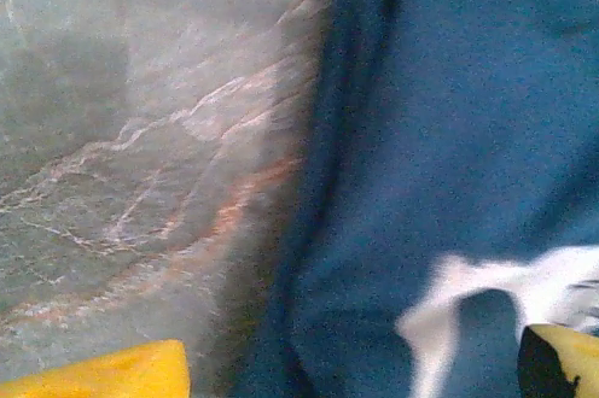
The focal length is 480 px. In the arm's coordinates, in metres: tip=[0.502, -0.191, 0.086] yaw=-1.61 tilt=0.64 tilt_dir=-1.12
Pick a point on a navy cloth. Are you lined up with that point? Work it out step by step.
Navy cloth: at (500, 120)
Where the gripper would land, going straight down: (269, 283)
Error right in the picture ≈ 0.071 m
Error up in the picture ≈ 0.041 m
Picture right, in the arm's axes = (cos(yaw), sin(yaw)) = (cos(-1.61), sin(-1.61)) = (-0.039, -0.999)
Picture up, in the arm's axes = (-sin(yaw), cos(yaw)) = (0.999, -0.039)
Move = error right * picture right + error up * picture up = 0.071 * (-0.039, -0.999) + 0.041 * (0.999, -0.039) = (0.038, -0.073) m
New position = tip + move = (0.502, -0.191) + (0.038, -0.073) = (0.540, -0.264) m
Length of the move = sqrt(0.038^2 + (-0.073)^2) = 0.082 m
Lined up (within 0.02 m)? 0.082 >= 0.02, so no
